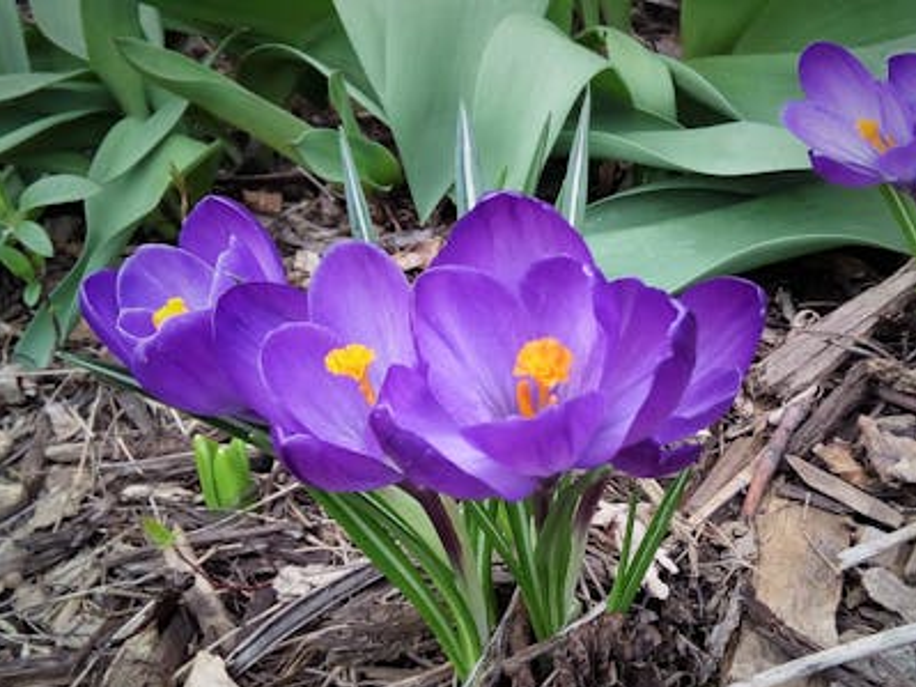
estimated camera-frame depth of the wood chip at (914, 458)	44cm
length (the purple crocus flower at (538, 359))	7cm
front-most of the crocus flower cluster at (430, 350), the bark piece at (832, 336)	the crocus flower cluster
